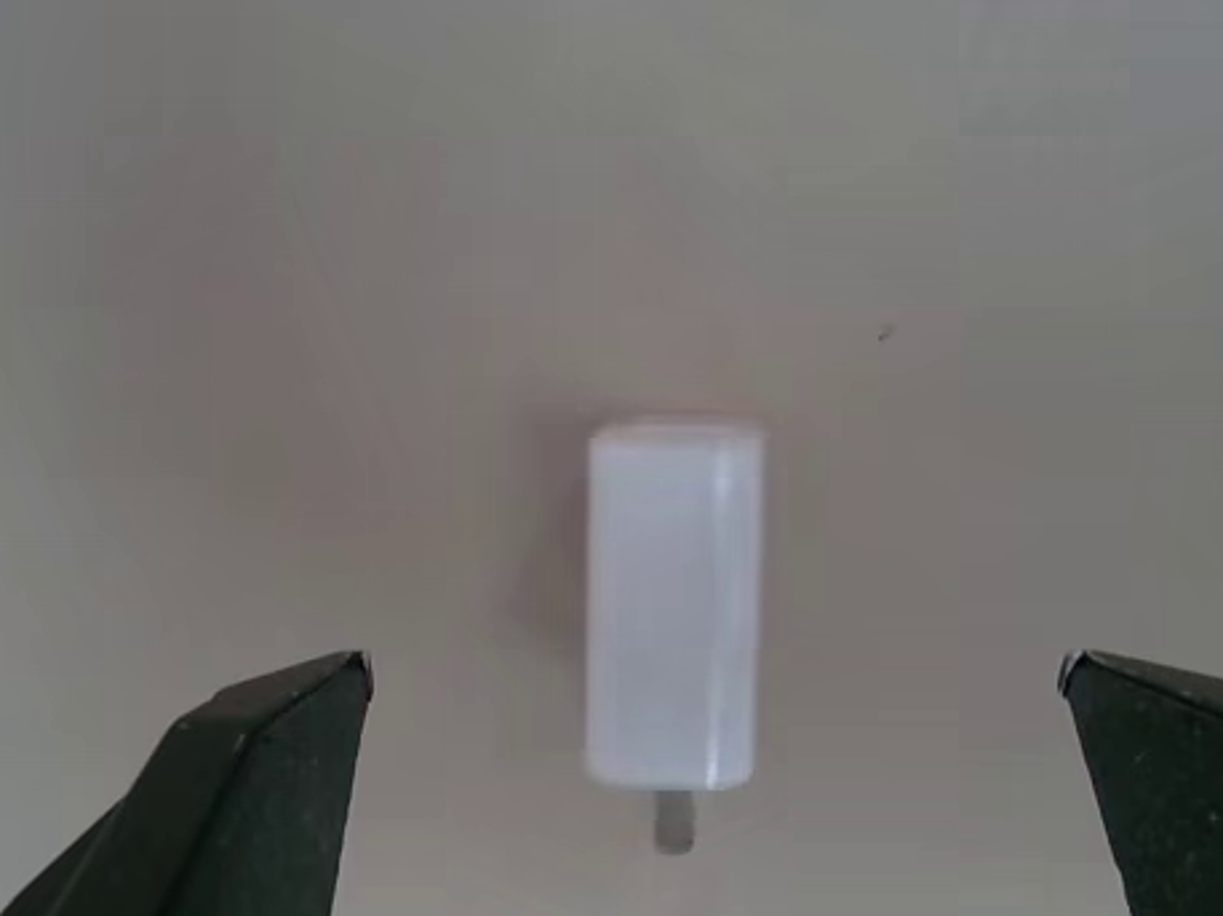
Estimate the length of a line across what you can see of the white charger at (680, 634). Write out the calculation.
Physical size: about 2.2 cm
Edges: (589, 633), (757, 636)
Size in the image = sqrt((757 - 589)^2 + (636 - 633)^2) = 168 px
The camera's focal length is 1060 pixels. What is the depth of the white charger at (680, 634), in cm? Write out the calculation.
Depth = focal length * physical size / size in the image = 1060 * 2.2 / 168 = 13.9 cm
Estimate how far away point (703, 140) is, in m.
0.151
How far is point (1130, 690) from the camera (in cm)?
9.0
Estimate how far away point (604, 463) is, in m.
0.132
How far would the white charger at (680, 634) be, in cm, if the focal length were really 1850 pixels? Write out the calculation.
Depth = focal length * physical size / size in the image = 1850 * 2.2 / 168 = 24.2 cm
